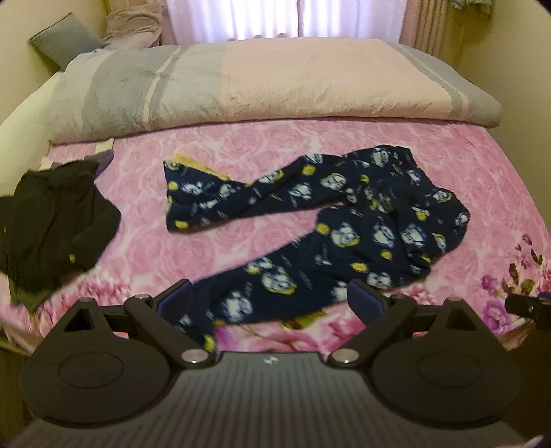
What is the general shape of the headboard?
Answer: A wide rectangle with rounded corners
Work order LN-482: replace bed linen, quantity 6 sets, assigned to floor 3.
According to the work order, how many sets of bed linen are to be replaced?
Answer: 6 sets
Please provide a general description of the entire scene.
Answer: The view looks across a bed covered in pink fabric with dark navy, floral-patterned areas, towards a pale upholstered headboard. A dark object rests to the left of the bed, and part of a piece of furniture is visible at the right edge. Two dark gripper parts extend into the view from the bottom.
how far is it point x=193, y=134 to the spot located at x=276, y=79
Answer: 0.324 m
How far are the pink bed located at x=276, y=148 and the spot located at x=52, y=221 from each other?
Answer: 0.645 m
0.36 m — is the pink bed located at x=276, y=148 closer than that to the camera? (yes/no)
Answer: No
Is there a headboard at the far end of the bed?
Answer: Yes, there is.
